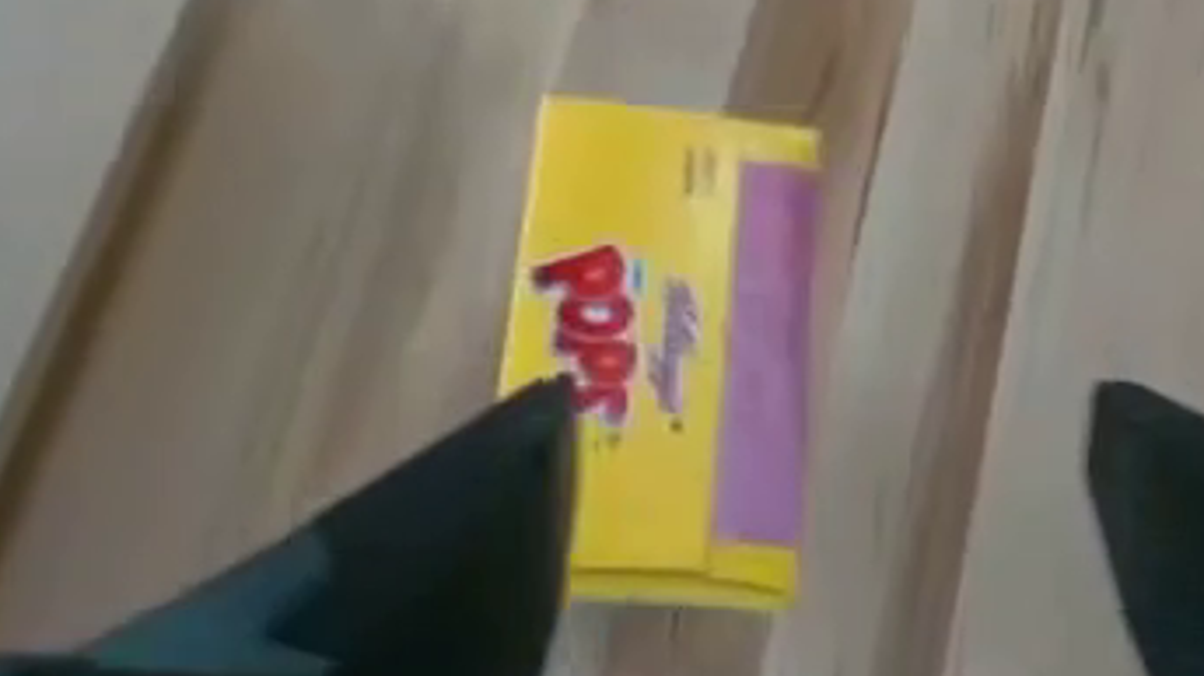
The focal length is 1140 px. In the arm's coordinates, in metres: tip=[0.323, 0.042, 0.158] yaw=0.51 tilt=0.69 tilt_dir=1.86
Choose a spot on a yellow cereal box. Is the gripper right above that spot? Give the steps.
Yellow cereal box: at (670, 345)
Spot straight below the gripper: (762, 490)
Gap right in the image ≈ -0.013 m
Gap up in the image ≈ 0.020 m
Image right, in the arm's axes = (cos(yaw), sin(yaw)) = (cos(0.51), sin(0.51)) = (0.873, 0.488)
Image up, in the arm's axes = (-sin(yaw), cos(yaw)) = (-0.488, 0.873)
Move = gap right × image right + gap up × image up = -0.013 × (0.873, 0.488) + 0.020 × (-0.488, 0.873) = (-0.021, 0.011) m
Goal = tip + move = (0.323, 0.042) + (-0.021, 0.011) = (0.302, 0.053) m
Distance to move = √((-0.021)² + 0.011²) = 0.024 m
Lined up (within 0.02 m)? 0.024 ≥ 0.02, so no
